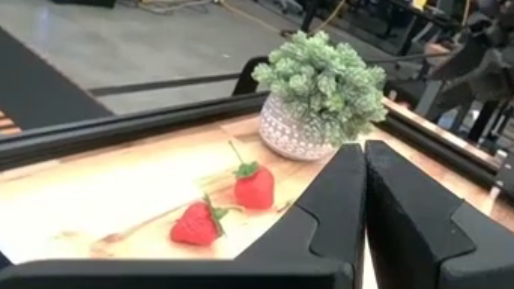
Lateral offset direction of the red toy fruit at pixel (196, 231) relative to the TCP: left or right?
left
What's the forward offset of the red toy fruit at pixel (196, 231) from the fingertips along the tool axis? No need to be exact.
~20 centimetres
